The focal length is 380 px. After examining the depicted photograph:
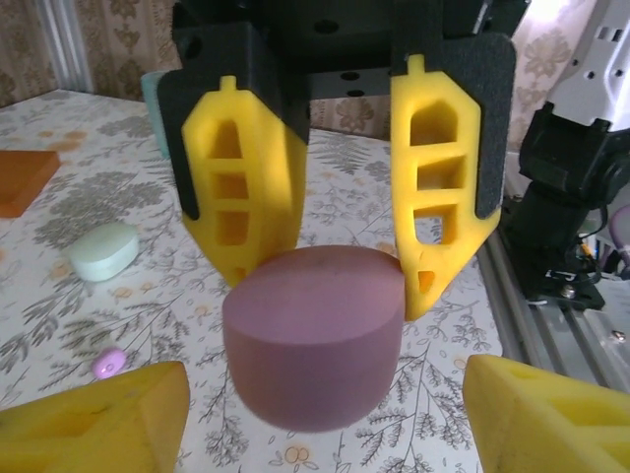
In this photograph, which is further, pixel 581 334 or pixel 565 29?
pixel 565 29

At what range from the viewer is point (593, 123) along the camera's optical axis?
31.4 centimetres

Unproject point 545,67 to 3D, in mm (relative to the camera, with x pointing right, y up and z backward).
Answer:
(360, 268, -600)

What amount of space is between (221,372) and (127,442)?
206 millimetres

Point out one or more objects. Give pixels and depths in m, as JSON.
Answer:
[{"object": "mint case", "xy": [101, 250], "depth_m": 0.310}]

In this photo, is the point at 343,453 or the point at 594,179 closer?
the point at 343,453

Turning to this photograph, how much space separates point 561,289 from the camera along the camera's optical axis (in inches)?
14.00

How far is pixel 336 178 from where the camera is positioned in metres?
0.51

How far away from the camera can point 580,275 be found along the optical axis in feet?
1.23

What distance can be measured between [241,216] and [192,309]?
216 mm

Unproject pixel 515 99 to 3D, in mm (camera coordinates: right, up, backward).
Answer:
(328, 230, -633)

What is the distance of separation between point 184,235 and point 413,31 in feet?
1.11

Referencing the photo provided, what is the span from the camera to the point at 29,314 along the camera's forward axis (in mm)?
281

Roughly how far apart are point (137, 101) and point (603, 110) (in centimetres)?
68.6

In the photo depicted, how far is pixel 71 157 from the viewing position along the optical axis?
0.49m

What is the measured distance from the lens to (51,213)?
0.39 m

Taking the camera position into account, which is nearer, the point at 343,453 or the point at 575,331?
the point at 343,453

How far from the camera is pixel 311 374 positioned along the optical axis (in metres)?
0.07
